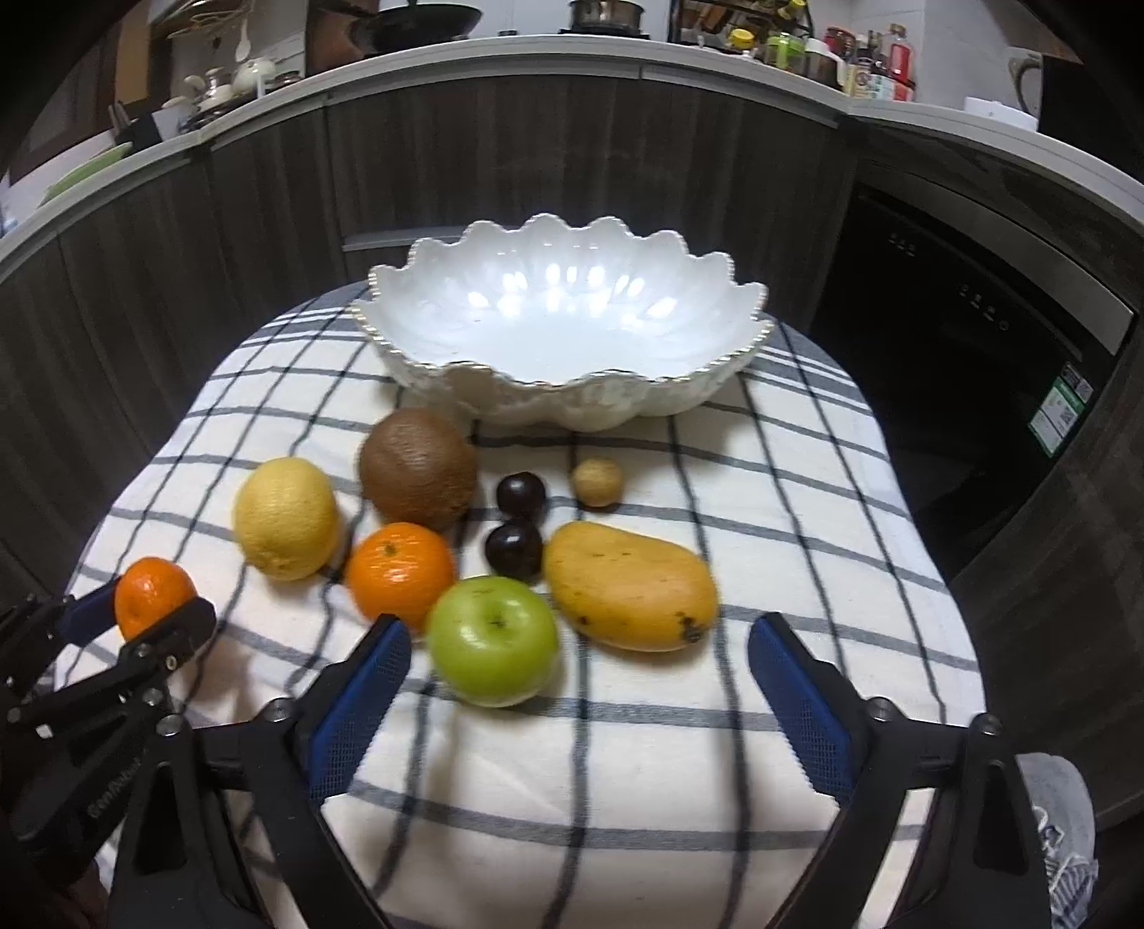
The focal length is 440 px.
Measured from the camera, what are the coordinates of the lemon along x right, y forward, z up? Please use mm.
(-123, 156, -11)

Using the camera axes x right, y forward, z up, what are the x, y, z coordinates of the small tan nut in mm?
(9, 216, 5)

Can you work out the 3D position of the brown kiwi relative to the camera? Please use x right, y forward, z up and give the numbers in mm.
(-69, 183, 10)

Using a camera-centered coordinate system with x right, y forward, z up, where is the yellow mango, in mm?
(19, 160, -35)

